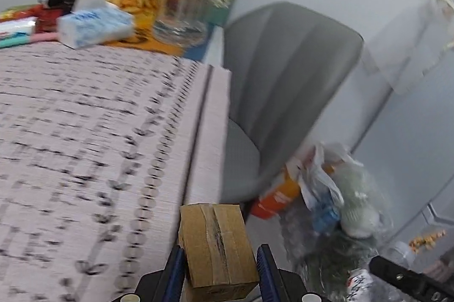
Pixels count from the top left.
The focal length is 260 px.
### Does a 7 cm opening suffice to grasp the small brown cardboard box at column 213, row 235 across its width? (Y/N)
Y

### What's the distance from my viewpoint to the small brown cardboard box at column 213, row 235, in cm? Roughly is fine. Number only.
12

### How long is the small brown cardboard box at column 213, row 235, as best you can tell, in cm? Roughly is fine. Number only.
5

